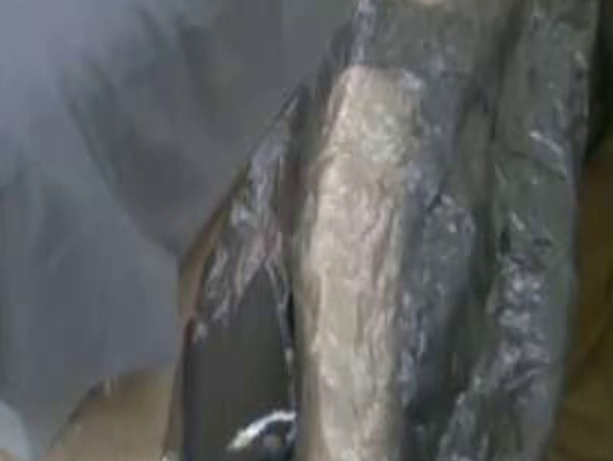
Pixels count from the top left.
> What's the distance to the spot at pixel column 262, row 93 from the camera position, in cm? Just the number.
71.4
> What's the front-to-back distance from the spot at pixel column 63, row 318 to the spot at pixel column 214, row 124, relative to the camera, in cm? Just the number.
15.5
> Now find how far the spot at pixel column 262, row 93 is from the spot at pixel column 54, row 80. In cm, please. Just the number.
28.8
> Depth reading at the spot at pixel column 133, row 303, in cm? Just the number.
49.5
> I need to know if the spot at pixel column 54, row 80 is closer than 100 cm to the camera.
yep
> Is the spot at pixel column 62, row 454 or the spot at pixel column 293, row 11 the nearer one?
spot at pixel column 62, row 454
